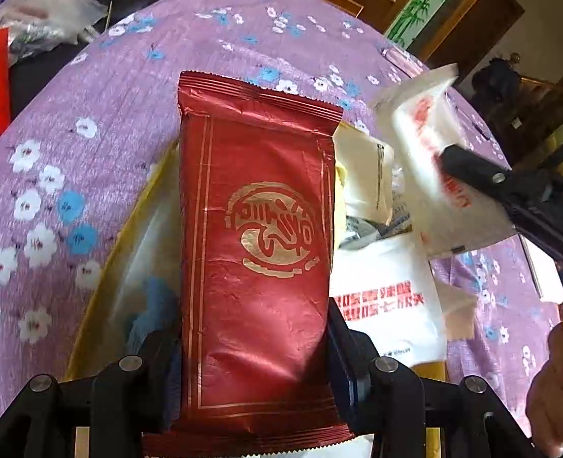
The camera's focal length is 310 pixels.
I'd like the distance from the camera to the dark red foil packet at pixel (x=261, y=224).
Options: 4.3 inches | 7.5 inches
4.3 inches
I'd like the distance from the camera to the surface at (x=516, y=213).
Options: 5.3 inches | 8.9 inches
5.3 inches
I'd like the distance from the camera to the surface at (x=25, y=269).
Options: 2.3 inches | 4.9 inches | 10.3 inches
4.9 inches
I'd like the distance from the camera to the surface at (x=145, y=403).
Options: 2.5 inches | 1.3 inches
2.5 inches
I'd like the distance from the camera to the surface at (x=205, y=248).
Options: 7.9 inches | 3.9 inches | 15.9 inches | 32.1 inches
3.9 inches
I'd like the distance from the camera to the surface at (x=123, y=365).
Options: 2.8 inches | 1.7 inches | 1.1 inches
2.8 inches
